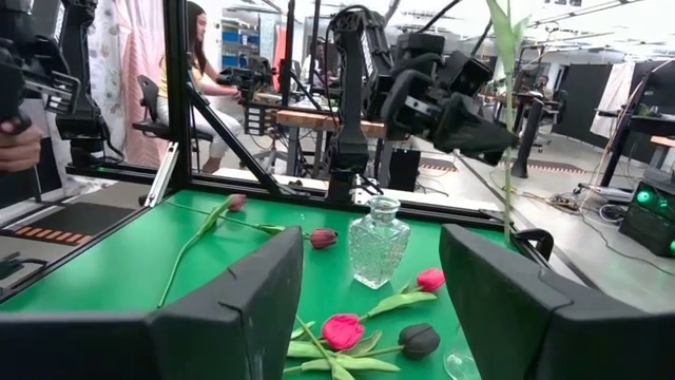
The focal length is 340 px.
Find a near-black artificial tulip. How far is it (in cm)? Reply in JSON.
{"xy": [418, 337], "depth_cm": 37.2}
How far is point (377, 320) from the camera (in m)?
0.432
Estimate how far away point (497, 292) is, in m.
0.074
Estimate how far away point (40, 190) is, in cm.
235.6
